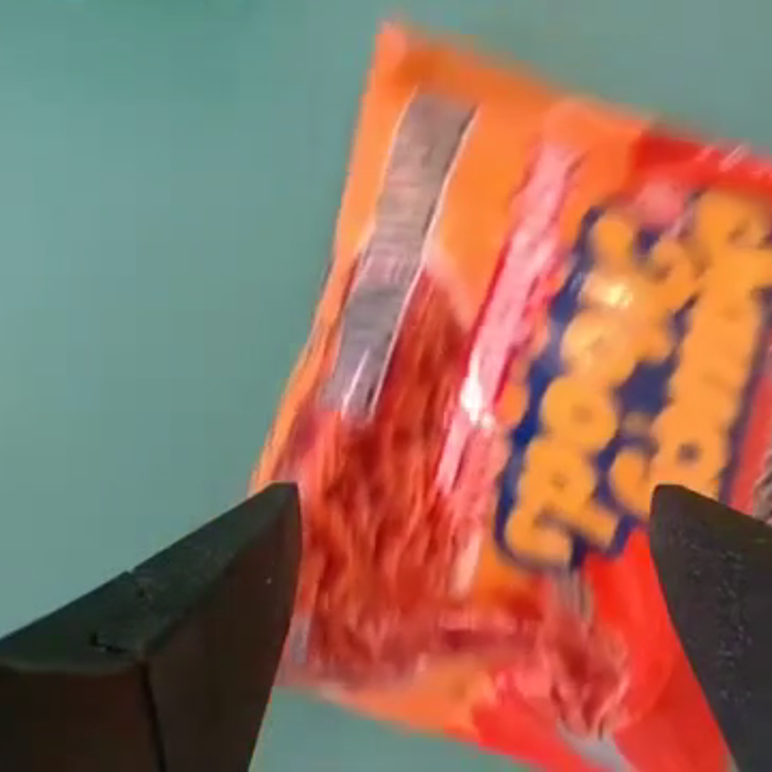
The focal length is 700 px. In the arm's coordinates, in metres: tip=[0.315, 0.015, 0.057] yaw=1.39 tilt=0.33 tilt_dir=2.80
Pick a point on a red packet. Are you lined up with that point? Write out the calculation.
Red packet: pixel (582, 408)
Spot straight below the gripper: (442, 463)
Error right in the image: about 0.026 m
Error up in the image: about 0.015 m
Image right, in the arm's axes = (cos(yaw), sin(yaw)) = (cos(1.39), sin(1.39)) = (0.180, 0.984)
Image up, in the arm's axes = (-sin(yaw), cos(yaw)) = (-0.984, 0.180)
Move = error right * image right + error up * image up = 0.026 * (0.180, 0.984) + 0.015 * (-0.984, 0.180) = (-0.010, 0.028) m
Goal = tip + move = (0.315, 0.015) + (-0.010, 0.028) = (0.305, 0.043) m
Distance to move = sqrt((-0.010)^2 + 0.028^2) = 0.030 m
Lined up (within 0.02 m)? 0.030 >= 0.02, so no
